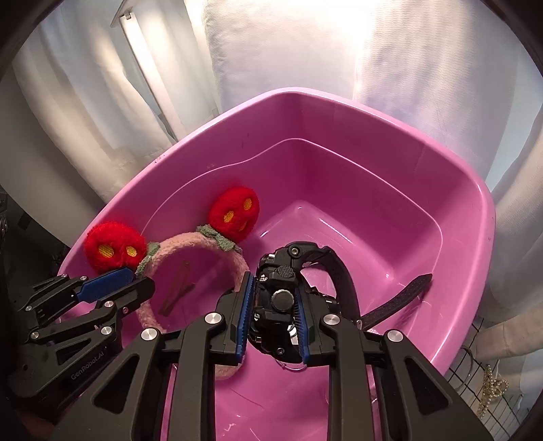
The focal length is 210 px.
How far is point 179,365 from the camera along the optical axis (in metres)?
0.052

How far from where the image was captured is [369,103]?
16.7 centimetres

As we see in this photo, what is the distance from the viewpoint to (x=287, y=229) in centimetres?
31.4

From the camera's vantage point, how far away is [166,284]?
0.662 feet

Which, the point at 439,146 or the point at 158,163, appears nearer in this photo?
the point at 439,146

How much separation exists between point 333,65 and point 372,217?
20.2 centimetres

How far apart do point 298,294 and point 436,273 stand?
121 mm

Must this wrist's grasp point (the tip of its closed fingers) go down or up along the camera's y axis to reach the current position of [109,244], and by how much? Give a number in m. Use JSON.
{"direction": "up", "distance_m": 0.025}

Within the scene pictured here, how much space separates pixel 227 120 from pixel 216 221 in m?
0.105

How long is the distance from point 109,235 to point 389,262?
31.6 centimetres

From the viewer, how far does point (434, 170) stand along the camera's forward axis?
130mm

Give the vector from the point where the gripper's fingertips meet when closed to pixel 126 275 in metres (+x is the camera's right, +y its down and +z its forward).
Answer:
(-0.121, 0.001, 0.009)

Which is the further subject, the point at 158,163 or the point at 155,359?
the point at 158,163

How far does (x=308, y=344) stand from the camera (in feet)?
0.223

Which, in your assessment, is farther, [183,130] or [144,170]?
[183,130]

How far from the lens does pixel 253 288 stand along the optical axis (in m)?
0.104

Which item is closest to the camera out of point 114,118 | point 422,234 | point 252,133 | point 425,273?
point 425,273

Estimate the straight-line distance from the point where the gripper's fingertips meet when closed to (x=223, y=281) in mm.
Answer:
177

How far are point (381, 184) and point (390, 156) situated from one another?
35mm

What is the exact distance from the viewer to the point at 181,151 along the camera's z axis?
0.169m

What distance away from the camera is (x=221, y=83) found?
0.715ft

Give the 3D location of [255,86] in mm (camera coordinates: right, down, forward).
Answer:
(-23, -186, 224)

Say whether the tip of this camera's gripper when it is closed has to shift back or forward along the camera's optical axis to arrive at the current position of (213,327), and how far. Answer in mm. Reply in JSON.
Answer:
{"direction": "back", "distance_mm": 58}

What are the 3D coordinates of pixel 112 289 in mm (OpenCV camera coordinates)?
(-125, 46, 123)

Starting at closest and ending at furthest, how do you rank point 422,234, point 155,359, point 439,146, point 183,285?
point 155,359, point 439,146, point 422,234, point 183,285

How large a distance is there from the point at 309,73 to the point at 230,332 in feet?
0.937

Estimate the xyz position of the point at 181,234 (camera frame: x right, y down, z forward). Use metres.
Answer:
(-0.103, 0.005, 0.219)
